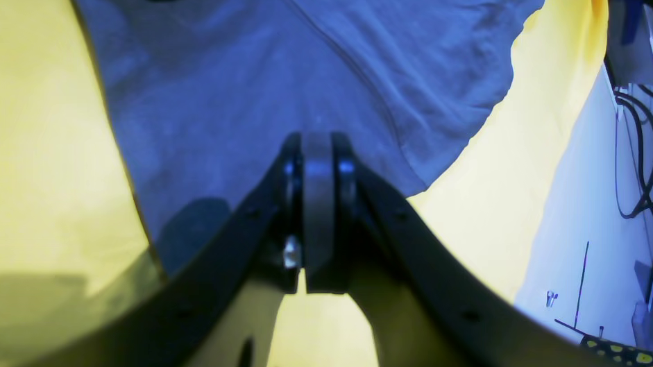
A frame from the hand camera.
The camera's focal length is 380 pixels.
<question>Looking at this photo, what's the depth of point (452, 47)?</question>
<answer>~12 inches.</answer>
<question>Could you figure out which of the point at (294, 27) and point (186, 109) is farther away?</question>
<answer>The point at (294, 27).</answer>
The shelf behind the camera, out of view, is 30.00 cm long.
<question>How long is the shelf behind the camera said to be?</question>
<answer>30.00 cm</answer>
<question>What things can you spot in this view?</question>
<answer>Dark blue fabric, yellow surface, black gripper, pale panel, black cables, patterned dark fabric</answer>
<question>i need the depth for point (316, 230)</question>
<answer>~4 inches.</answer>
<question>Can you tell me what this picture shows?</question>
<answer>A dark gripper reaches over a piece of dark blue fabric lying on a yellow surface, with a pale panel and some black cables off to the right.</answer>
